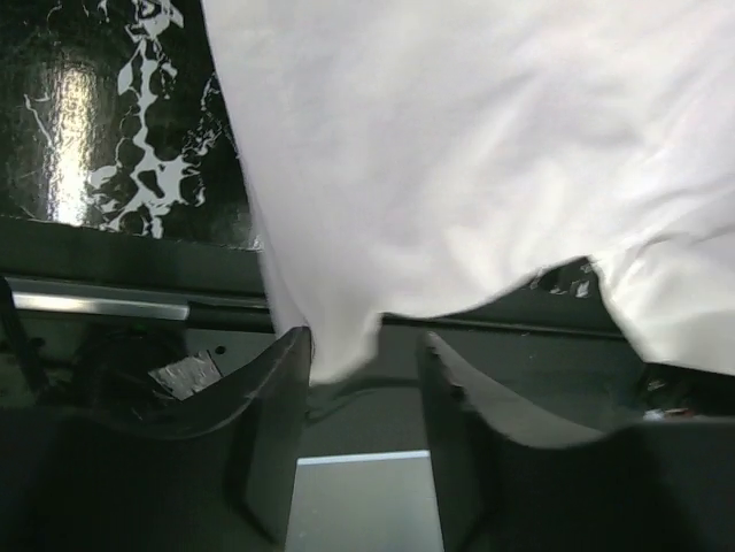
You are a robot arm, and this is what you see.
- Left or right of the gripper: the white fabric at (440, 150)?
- Right.
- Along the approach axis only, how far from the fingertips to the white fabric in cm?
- 19.3 cm.
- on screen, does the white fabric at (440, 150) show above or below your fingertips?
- Above.
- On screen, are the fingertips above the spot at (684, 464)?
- Yes.
